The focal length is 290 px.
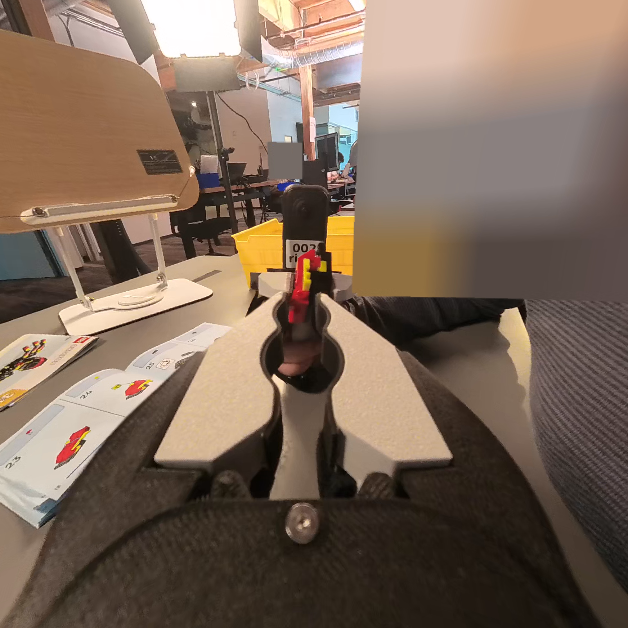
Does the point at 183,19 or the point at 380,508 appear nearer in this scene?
the point at 380,508

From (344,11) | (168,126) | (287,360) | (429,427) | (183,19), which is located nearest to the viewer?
(429,427)

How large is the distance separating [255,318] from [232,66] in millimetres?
1012

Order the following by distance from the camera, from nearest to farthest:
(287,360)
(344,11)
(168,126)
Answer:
(287,360) → (168,126) → (344,11)

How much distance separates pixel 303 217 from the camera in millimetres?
287

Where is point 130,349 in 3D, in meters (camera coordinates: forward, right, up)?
(0.369, -0.239, -0.047)

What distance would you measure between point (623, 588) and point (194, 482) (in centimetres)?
21.7

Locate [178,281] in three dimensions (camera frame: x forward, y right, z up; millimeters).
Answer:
(612, -288, 67)

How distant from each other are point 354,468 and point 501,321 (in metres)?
0.41

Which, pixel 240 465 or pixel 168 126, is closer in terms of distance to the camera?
pixel 240 465

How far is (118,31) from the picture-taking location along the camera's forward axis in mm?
4116

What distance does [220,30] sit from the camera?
755mm

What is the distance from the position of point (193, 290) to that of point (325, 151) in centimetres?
283.6

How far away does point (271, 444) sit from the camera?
0.07 metres

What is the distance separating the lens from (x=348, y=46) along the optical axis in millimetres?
4858

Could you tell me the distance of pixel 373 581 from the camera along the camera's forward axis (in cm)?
4.2

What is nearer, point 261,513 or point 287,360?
point 261,513

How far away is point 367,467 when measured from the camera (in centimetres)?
6.7

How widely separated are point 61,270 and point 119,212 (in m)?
4.07

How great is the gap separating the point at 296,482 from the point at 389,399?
0.15 metres

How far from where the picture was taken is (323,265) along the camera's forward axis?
0.539 feet

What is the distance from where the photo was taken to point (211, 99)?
874 mm

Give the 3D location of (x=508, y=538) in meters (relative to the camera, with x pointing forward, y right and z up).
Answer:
(0.051, 0.035, -0.040)
